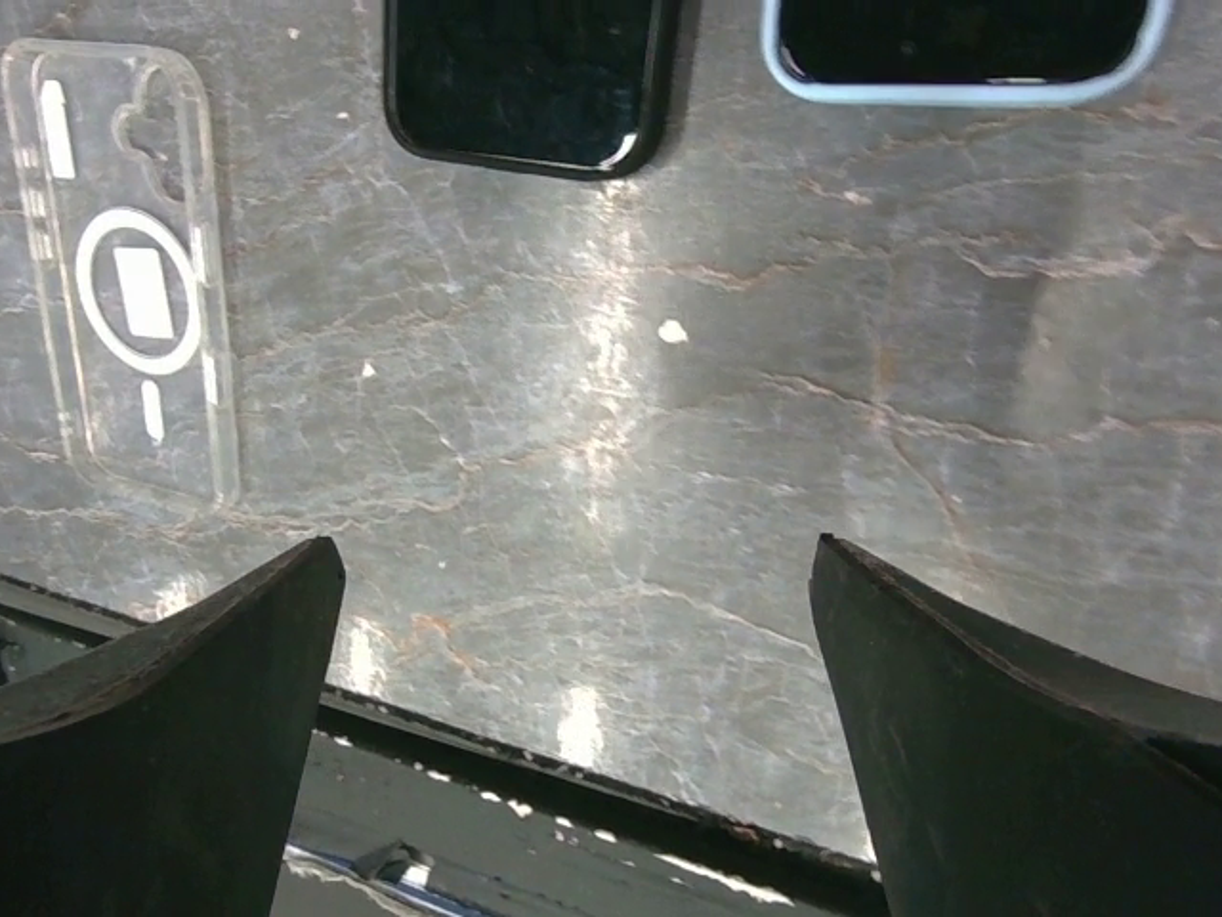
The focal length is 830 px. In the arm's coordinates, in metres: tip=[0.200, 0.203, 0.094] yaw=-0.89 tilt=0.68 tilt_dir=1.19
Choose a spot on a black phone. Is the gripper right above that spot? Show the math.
Black phone: pixel (529, 81)
Spot straight below the gripper: (691, 437)
Gap right in the picture ~ -0.040 m
Gap up in the picture ~ 0.090 m
Picture right, in the arm's axes = (cos(yaw), sin(yaw)) = (cos(-0.89), sin(-0.89)) = (0.629, -0.777)
Picture up, in the arm's axes = (-sin(yaw), cos(yaw)) = (0.777, 0.629)
Move = gap right * picture right + gap up * picture up = -0.040 * (0.629, -0.777) + 0.090 * (0.777, 0.629) = (0.045, 0.088) m
New position = tip + move = (0.200, 0.203) + (0.045, 0.088) = (0.245, 0.291) m
Distance to move = sqrt(0.045**2 + 0.088**2) = 0.099 m
Lined up (within 0.02 m)? 0.099 >= 0.02, so no
